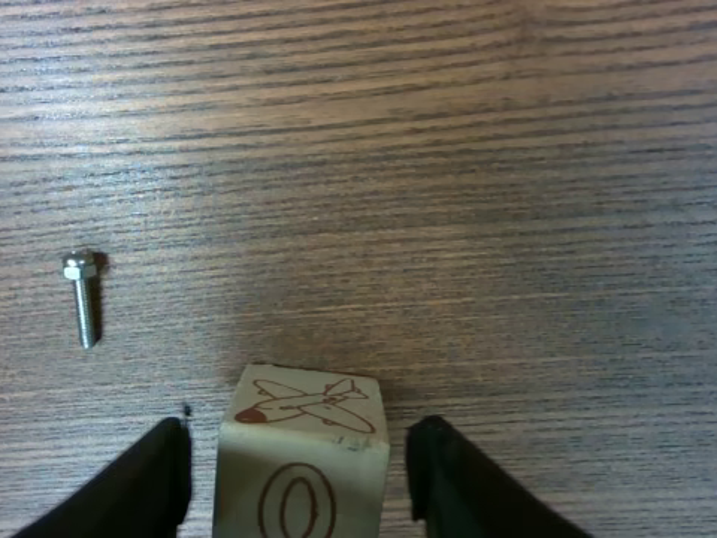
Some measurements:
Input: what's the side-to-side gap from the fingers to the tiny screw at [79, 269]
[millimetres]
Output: 50 mm left
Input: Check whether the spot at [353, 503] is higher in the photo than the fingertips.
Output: no
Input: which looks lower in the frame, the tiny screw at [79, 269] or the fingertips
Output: the fingertips
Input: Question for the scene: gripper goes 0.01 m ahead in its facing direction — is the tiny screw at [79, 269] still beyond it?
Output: yes
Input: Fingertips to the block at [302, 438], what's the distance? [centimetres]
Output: 1.3 cm
